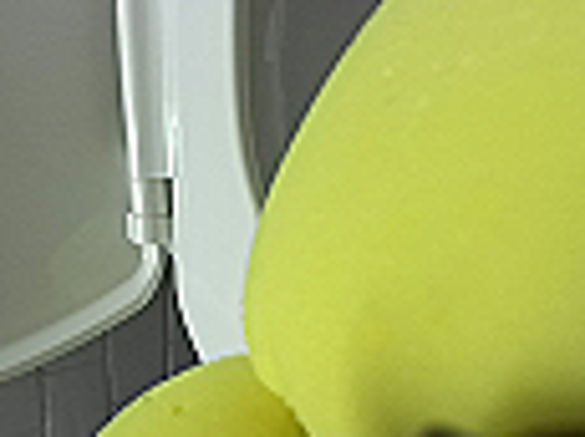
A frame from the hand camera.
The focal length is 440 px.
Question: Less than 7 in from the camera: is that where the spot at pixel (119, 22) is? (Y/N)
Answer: N

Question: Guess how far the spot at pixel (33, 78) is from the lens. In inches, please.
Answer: 10.0 in

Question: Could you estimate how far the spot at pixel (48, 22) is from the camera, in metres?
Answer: 0.251 m

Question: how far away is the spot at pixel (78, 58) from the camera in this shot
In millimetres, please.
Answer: 259 mm

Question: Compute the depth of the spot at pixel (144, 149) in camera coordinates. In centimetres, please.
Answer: 26.1 cm

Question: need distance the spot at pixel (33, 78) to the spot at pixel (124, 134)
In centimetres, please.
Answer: 5.6 cm

